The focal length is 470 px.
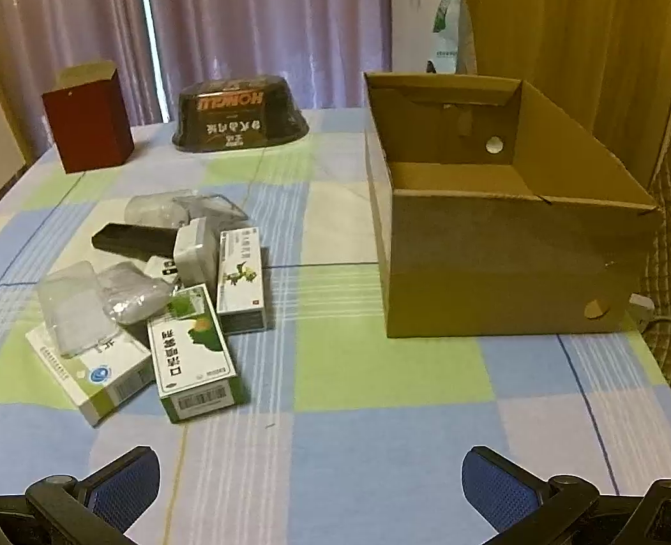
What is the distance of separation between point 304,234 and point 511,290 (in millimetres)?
232

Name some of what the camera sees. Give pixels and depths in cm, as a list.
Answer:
- dark red box [89,127]: 62.5 cm
- crumpled plastic bag [130,293]: 34.6 cm
- white charger block [195,252]: 38.0 cm
- upturned black container [242,115]: 66.3 cm
- open cardboard box [500,252]: 32.3 cm

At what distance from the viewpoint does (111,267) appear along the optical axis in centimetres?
45.2

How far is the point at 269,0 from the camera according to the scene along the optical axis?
141.0cm

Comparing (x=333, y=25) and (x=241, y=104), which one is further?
(x=333, y=25)

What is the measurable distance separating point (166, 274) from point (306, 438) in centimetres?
20.4

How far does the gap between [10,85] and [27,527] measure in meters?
1.963

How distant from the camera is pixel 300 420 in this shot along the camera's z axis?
313 millimetres

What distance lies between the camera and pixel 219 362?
31.8 centimetres

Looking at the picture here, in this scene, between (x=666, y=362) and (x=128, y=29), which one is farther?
(x=128, y=29)

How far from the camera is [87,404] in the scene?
0.297 m

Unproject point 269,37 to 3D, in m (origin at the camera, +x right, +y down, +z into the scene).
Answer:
(-0.211, -0.814, 1.496)

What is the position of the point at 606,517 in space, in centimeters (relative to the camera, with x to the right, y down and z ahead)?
(5.1, 4.3, 6.9)

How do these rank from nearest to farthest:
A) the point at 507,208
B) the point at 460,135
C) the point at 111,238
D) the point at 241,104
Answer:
the point at 507,208, the point at 111,238, the point at 460,135, the point at 241,104

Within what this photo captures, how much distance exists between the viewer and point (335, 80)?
1.578 metres

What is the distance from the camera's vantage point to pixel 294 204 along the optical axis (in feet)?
1.800

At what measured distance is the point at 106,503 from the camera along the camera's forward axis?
84 mm

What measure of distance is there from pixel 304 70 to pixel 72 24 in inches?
33.51
